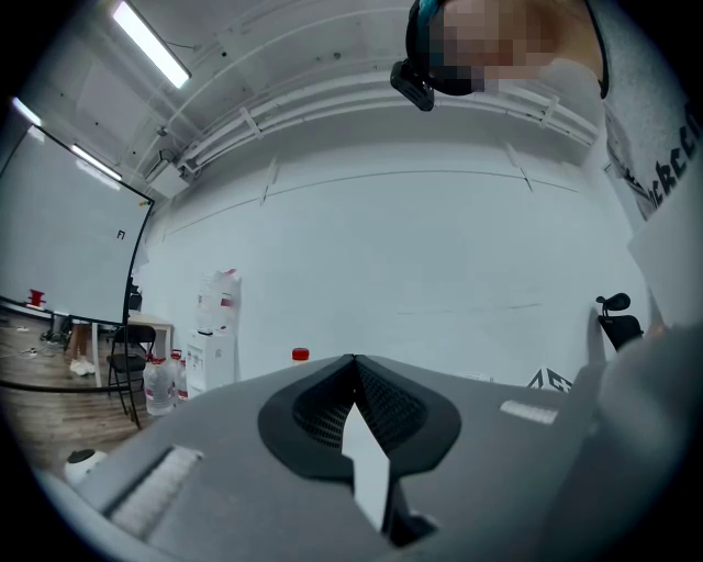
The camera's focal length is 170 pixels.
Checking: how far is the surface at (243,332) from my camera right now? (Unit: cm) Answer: 110.8
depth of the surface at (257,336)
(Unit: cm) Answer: 107.4
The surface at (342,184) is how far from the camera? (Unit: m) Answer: 1.217
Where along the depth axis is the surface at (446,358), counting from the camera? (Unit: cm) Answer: 80.5
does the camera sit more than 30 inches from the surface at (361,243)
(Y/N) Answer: Y
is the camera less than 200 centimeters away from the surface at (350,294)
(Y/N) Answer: Y
